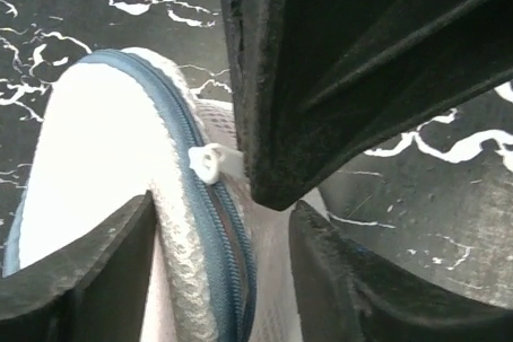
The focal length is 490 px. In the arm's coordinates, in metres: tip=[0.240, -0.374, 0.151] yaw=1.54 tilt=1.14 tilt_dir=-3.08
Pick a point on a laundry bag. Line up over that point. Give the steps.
Laundry bag: at (137, 139)
Going straight down, the gripper lands at: (219, 211)
Error right in the image ≈ -0.026 m
Error up in the image ≈ 0.022 m
Image right, in the arm's axes = (cos(yaw), sin(yaw)) = (cos(1.54), sin(1.54)) = (0.031, 1.000)
Image up, in the arm's axes = (-sin(yaw), cos(yaw)) = (-1.000, 0.031)
Move = error right × image right + error up × image up = -0.026 × (0.031, 1.000) + 0.022 × (-1.000, 0.031) = (-0.023, -0.025) m
New position = tip + move = (0.240, -0.374) + (-0.023, -0.025) = (0.217, -0.399) m
Distance to move = √((-0.023)² + (-0.025)²) = 0.034 m
Lined up before moving (within 0.02 m)? 0.034 ≥ 0.02, so no
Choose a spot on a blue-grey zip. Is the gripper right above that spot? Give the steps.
Blue-grey zip: at (229, 259)
Going straight down, the gripper lands at: (219, 211)
Error right in the image ≈ 0.006 m
Error up in the image ≈ -0.015 m
Image right, in the arm's axes = (cos(yaw), sin(yaw)) = (cos(1.54), sin(1.54)) = (0.031, 1.000)
Image up, in the arm's axes = (-sin(yaw), cos(yaw)) = (-1.000, 0.031)
Move = error right × image right + error up × image up = 0.006 × (0.031, 1.000) + (-0.015) × (-1.000, 0.031) = (0.015, 0.006) m
New position = tip + move = (0.240, -0.374) + (0.015, 0.006) = (0.255, -0.368) m
Distance to move = √(0.015² + 0.006²) = 0.016 m
Lined up (within 0.02 m)? 0.016 < 0.02, so yes
